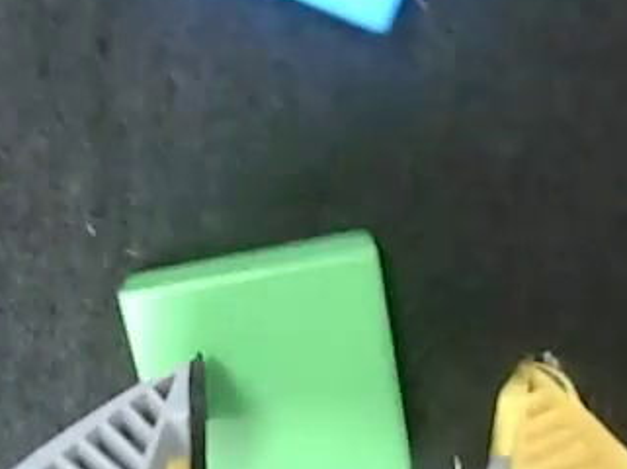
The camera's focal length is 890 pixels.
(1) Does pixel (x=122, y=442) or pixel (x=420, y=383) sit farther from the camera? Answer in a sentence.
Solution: Pixel (x=420, y=383) is further.
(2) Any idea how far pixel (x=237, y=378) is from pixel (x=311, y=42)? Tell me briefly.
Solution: About 4.7 centimetres, straight-line.
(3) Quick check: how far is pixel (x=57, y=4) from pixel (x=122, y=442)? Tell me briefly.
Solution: Straight line: 5.8 centimetres.
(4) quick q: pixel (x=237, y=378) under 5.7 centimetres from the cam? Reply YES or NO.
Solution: NO.
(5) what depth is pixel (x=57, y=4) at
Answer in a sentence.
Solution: I'd estimate 11.8 centimetres.
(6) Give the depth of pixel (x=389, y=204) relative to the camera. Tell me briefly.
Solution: Maybe 12.7 centimetres.
